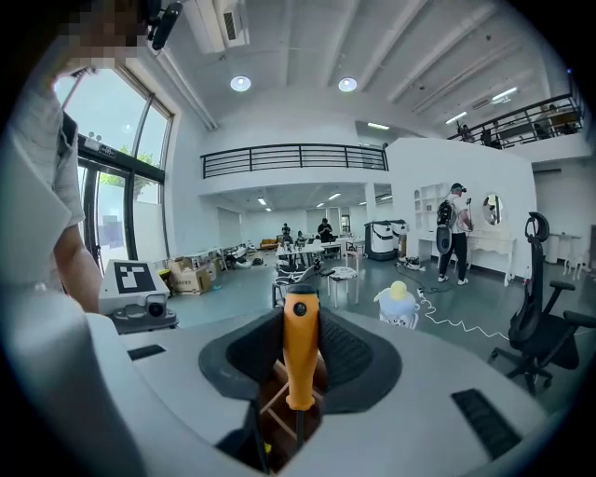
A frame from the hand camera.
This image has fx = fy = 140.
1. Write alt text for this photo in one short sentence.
A wide-angle view of a gripper holding an orange-handled tool in a large white room with people in the background.
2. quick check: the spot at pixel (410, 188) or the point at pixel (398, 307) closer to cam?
The point at pixel (398, 307) is closer.
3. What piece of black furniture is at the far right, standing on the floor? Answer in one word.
Chair
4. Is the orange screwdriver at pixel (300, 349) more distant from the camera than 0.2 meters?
nope
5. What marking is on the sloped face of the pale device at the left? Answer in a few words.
A black and white square pattern
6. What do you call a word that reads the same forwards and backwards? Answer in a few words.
A palindrome
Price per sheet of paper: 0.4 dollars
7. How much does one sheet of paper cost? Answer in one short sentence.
One sheet of paper costs 0.4 dollars.
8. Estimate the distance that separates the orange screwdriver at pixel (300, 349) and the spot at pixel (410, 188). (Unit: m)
I'd say 4.55 meters.
